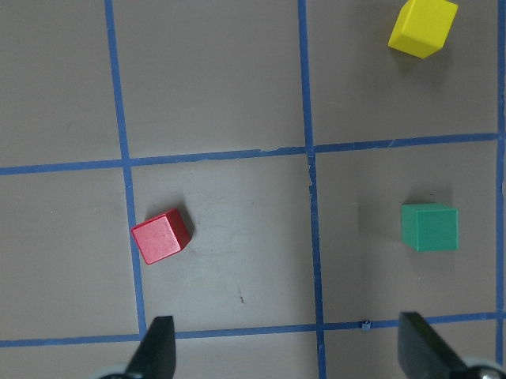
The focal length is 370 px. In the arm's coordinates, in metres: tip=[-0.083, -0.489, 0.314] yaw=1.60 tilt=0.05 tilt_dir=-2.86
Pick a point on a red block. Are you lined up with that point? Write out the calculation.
Red block: at (162, 236)
Going straight down, the gripper lands at: (270, 219)
Error right in the picture ≈ -0.129 m
Error up in the picture ≈ -0.011 m
Picture right, in the arm's axes = (cos(yaw), sin(yaw)) = (cos(1.60), sin(1.60)) = (-0.029, 1.000)
Picture up, in the arm's axes = (-sin(yaw), cos(yaw)) = (-1.000, -0.029)
Move = error right × picture right + error up × picture up = -0.129 × (-0.029, 1.000) + (-0.011) × (-1.000, -0.029) = (0.015, -0.129) m
Target = tip + move = (-0.083, -0.489) + (0.015, -0.129) = (-0.068, -0.618) m
Length of the move = √(0.015² + (-0.129)²) = 0.130 m
Lined up (within 0.02 m)? 0.130 ≥ 0.02, so no
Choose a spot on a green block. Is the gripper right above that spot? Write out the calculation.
Green block: at (429, 224)
Going straight down, the gripper lands at: (270, 219)
Error right in the picture ≈ 0.185 m
Error up in the picture ≈ -0.001 m
Picture right, in the arm's axes = (cos(yaw), sin(yaw)) = (cos(1.60), sin(1.60)) = (-0.029, 1.000)
Picture up, in the arm's axes = (-sin(yaw), cos(yaw)) = (-1.000, -0.029)
Move = error right × picture right + error up × picture up = 0.185 × (-0.029, 1.000) + (-0.001) × (-1.000, -0.029) = (-0.004, 0.185) m
Target = tip + move = (-0.083, -0.489) + (-0.004, 0.185) = (-0.087, -0.304) m
Length of the move = √((-0.004)² + 0.185²) = 0.185 m
Lined up (within 0.02 m)? 0.185 ≥ 0.02, so no
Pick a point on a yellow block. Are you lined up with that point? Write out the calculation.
Yellow block: at (422, 27)
Going straight down, the gripper lands at: (270, 219)
Error right in the picture ≈ 0.170 m
Error up in the picture ≈ 0.220 m
Picture right, in the arm's axes = (cos(yaw), sin(yaw)) = (cos(1.60), sin(1.60)) = (-0.029, 1.000)
Picture up, in the arm's axes = (-sin(yaw), cos(yaw)) = (-1.000, -0.029)
Move = error right × picture right + error up × picture up = 0.170 × (-0.029, 1.000) + 0.220 × (-1.000, -0.029) = (-0.225, 0.164) m
Target = tip + move = (-0.083, -0.489) + (-0.225, 0.164) = (-0.308, -0.325) m
Length of the move = √((-0.225)² + 0.164²) = 0.278 m
Lined up (within 0.02 m)? 0.278 ≥ 0.02, so no
